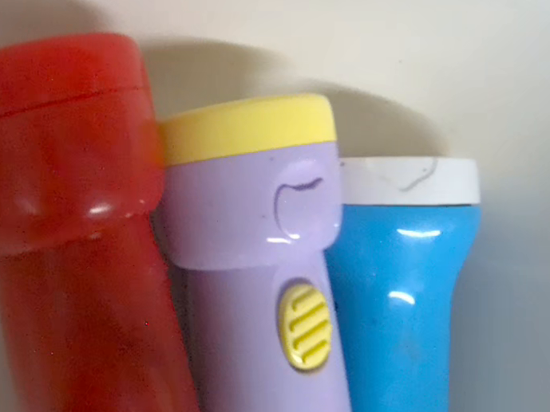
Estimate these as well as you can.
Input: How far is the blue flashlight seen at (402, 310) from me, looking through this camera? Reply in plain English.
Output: In camera coordinates, the blue flashlight seen at (402, 310) has a depth of 14.9 cm.
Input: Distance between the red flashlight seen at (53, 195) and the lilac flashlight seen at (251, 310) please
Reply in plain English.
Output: From the red flashlight seen at (53, 195) to the lilac flashlight seen at (251, 310) it is 5.0 cm.
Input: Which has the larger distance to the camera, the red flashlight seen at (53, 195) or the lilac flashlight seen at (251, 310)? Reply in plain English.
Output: Comparing the red flashlight seen at (53, 195) with the lilac flashlight seen at (251, 310), the object at greater depth is the lilac flashlight.
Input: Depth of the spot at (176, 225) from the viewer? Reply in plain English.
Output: The spot at (176, 225) has a depth from the camera of 11.6 cm.
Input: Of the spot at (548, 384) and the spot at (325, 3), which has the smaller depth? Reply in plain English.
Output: For the spot at (548, 384) versus the spot at (325, 3), closer to the camera is the spot at (325, 3).
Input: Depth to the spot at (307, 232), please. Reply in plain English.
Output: The estimated depth of the spot at (307, 232) from the camera is 12.0 cm.
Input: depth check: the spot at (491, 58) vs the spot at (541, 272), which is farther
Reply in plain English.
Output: Depth comparison of the spot at (491, 58) and the spot at (541, 272): the farther is the spot at (541, 272).
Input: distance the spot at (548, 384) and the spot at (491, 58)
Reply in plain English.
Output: Between the spot at (548, 384) and the spot at (491, 58), the distance is 8.1 cm.
